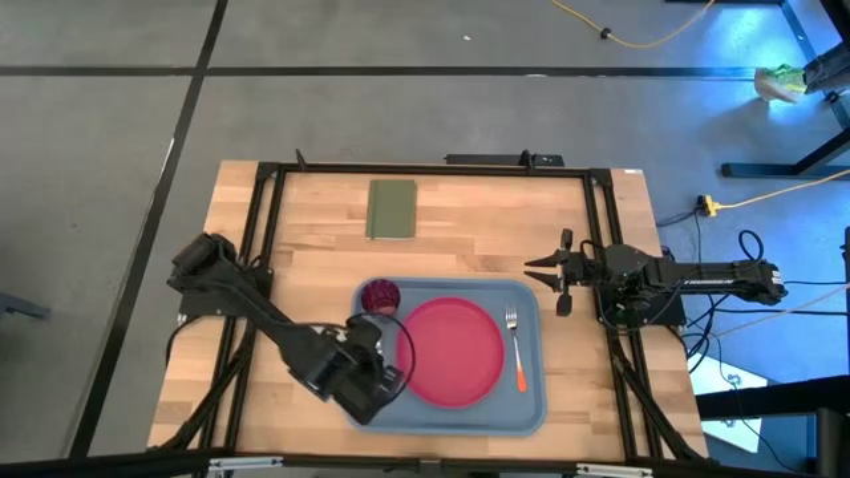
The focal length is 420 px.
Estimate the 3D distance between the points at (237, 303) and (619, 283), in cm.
71.9
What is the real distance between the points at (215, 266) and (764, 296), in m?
1.036
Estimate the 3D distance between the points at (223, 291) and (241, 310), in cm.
3.7
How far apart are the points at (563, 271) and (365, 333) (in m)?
0.447
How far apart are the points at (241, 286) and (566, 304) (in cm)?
61.5
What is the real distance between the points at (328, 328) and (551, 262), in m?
0.490
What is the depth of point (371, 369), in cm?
77.8
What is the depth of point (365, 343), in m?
0.756
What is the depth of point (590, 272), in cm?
87.9
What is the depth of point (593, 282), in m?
0.878
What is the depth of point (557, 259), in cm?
90.3
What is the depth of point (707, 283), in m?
0.854
